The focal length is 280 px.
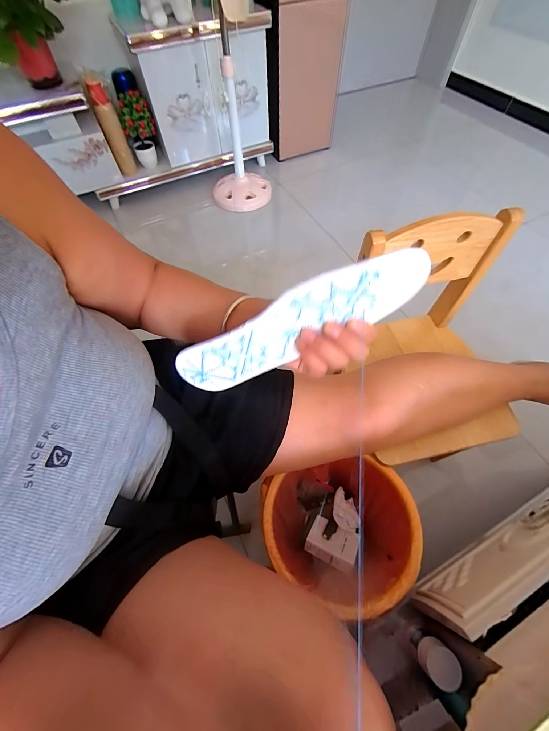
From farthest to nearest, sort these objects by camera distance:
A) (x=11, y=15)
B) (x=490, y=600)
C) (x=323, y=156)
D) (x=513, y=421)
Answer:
(x=323, y=156), (x=11, y=15), (x=513, y=421), (x=490, y=600)

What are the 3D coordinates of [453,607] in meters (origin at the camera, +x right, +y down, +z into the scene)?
(0.257, 0.349, 0.407)

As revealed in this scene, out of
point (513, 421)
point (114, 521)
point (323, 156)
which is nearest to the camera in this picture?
point (114, 521)

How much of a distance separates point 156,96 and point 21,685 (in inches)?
71.78

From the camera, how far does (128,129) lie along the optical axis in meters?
1.143

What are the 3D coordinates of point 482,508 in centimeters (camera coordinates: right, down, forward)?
(66.5, 45.9, 90.5)

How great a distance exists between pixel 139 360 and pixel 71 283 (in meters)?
0.090

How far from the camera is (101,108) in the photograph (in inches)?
40.90

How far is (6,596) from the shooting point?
196 mm

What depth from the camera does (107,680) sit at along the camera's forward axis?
21.6cm

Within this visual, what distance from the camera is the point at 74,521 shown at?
0.736 ft

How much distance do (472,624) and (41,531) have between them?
511 millimetres

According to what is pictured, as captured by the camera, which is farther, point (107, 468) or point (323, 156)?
point (323, 156)

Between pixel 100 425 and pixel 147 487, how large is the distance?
4.72 inches

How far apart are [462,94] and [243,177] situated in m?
1.818

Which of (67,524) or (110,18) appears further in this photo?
(110,18)

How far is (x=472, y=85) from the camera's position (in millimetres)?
1838

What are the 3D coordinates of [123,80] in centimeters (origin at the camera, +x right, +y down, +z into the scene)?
(-61.1, -115.4, 114.2)

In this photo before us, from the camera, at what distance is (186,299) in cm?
34.1

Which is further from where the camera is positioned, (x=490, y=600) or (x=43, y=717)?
(x=490, y=600)

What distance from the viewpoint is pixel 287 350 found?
0.283 metres

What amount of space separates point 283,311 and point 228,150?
140.2 centimetres

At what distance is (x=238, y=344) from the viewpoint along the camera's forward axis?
27.4 cm
